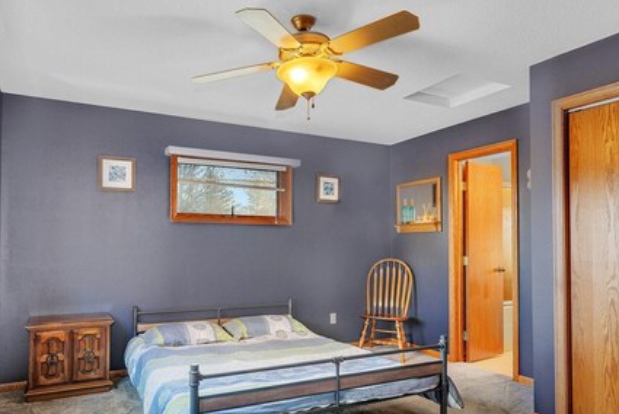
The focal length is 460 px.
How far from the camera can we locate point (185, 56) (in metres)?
3.03

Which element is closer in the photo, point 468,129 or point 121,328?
point 121,328

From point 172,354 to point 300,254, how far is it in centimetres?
209

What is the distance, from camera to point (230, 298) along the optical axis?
445 cm

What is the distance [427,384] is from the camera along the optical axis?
284cm

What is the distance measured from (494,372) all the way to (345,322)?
1570 millimetres

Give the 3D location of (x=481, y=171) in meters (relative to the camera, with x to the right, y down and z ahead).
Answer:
(1.85, -0.37, 5.19)

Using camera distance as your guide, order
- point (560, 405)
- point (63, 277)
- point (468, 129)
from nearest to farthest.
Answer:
point (560, 405)
point (63, 277)
point (468, 129)

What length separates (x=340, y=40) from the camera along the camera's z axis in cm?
226

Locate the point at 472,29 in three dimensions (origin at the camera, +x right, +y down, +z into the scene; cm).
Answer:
(93, -101, 280)

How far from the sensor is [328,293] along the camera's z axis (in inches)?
200

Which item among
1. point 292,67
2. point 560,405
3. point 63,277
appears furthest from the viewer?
point 63,277

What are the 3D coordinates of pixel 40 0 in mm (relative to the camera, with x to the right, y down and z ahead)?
(-1386, -1054, 2330)

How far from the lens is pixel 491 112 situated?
178 inches

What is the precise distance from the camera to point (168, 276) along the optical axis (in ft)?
13.6

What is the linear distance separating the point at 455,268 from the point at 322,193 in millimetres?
1598

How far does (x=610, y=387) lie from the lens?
9.19ft

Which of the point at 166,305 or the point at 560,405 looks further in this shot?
the point at 166,305

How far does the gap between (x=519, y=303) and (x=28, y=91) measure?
4535 millimetres

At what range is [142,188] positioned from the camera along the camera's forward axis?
410 centimetres

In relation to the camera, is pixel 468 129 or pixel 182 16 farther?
pixel 468 129

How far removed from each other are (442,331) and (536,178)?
216cm

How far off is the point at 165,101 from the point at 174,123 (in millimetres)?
412
